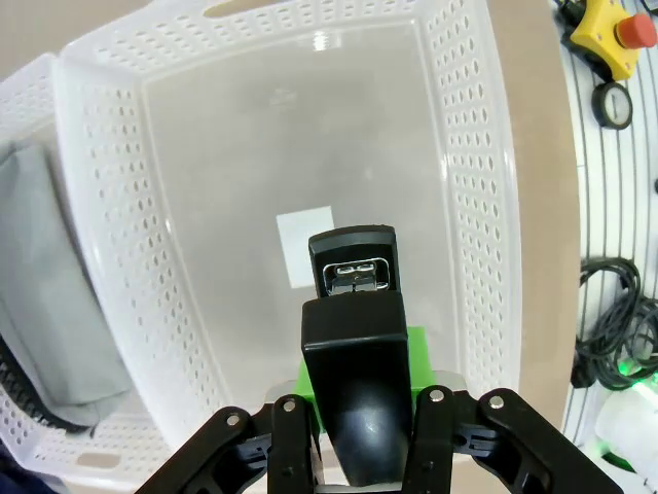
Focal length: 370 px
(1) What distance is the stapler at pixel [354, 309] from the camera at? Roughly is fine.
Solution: 4in
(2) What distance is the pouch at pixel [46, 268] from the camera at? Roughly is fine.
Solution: 8in
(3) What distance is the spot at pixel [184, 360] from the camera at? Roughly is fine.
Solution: 9in
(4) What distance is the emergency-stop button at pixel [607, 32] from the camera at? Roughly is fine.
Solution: 10in
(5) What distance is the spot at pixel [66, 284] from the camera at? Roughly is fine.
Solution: 9in
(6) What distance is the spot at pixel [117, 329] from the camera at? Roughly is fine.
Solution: 7in
